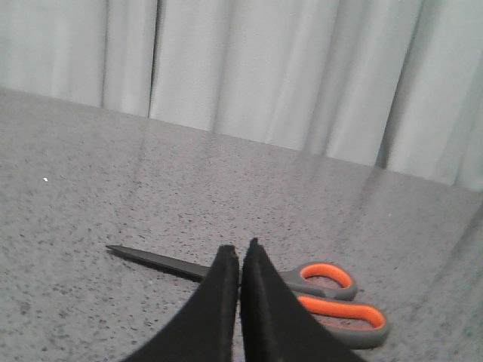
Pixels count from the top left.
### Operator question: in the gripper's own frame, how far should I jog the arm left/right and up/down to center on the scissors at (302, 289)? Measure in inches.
1.8 inches right, 4.1 inches down.

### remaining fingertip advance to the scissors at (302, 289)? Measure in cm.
12.0 centimeters.

